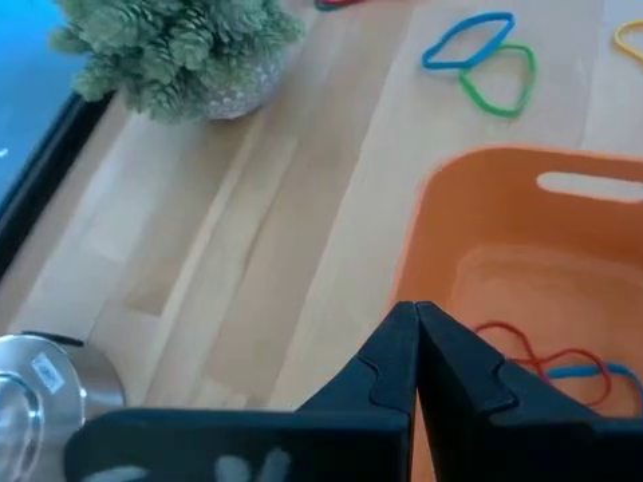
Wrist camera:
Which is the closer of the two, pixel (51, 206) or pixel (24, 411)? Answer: Pixel (24, 411)
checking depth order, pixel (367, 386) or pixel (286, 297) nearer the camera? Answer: Pixel (367, 386)
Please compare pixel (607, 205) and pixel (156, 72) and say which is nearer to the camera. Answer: Pixel (607, 205)
